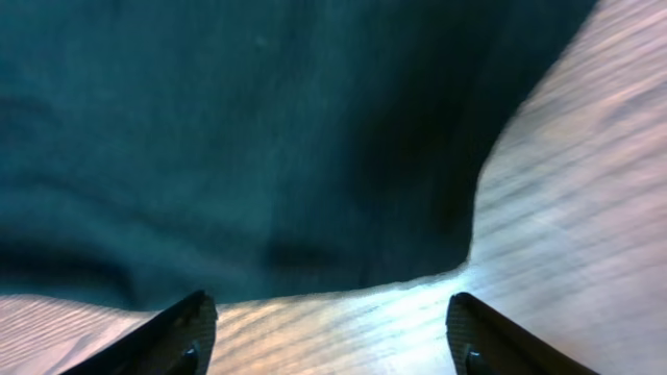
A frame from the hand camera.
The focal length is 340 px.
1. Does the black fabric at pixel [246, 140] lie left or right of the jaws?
Left
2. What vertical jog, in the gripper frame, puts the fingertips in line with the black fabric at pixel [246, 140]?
2.9 centimeters up
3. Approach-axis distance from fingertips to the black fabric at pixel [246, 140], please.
6.8 centimeters
